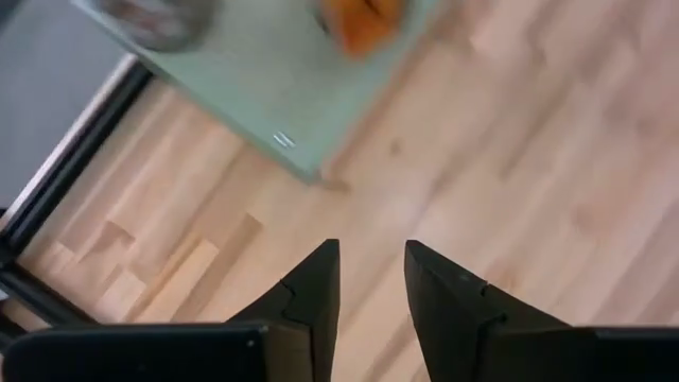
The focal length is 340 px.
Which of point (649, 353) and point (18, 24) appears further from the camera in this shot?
point (18, 24)

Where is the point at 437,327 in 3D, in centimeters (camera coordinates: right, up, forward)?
(2.2, -3.1, 8.0)

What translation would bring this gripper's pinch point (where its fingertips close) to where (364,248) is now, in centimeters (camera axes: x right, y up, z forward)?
(1.6, -4.4, 29.5)

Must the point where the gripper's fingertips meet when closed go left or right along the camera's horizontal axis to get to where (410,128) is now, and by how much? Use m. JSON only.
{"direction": "right", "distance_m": 0.071}

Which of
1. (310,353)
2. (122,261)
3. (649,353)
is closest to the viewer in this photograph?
(649,353)

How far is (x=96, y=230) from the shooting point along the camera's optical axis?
39.8 cm

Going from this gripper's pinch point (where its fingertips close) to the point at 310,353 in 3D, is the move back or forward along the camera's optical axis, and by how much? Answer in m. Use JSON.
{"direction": "back", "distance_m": 0.049}

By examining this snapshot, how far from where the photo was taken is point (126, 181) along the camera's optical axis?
0.401 m

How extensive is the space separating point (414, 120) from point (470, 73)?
0.302 ft

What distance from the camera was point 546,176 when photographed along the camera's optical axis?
16.34 inches

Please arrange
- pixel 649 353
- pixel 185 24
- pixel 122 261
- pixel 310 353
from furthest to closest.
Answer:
pixel 122 261 > pixel 185 24 > pixel 310 353 > pixel 649 353

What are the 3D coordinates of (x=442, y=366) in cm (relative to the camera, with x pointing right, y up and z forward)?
(2.3, -4.0, 7.9)

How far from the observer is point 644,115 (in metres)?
0.423

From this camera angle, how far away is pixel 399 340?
40.1 cm

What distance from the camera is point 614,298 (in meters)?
0.410

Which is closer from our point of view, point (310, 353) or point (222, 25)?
point (310, 353)

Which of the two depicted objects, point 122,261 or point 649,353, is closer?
point 649,353

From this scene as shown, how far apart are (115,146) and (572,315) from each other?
58.1cm

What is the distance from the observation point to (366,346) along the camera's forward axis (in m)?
0.400

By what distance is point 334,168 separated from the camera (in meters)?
0.408

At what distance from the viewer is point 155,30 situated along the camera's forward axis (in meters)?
0.237

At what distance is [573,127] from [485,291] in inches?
17.46

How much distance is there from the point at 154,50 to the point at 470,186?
0.348 m

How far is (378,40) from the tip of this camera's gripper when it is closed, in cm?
15.8

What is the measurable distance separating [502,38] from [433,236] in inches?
10.21

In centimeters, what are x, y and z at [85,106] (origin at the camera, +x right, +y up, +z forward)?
(-30.3, 10.4, 40.1)

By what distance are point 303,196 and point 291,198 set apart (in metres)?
0.015
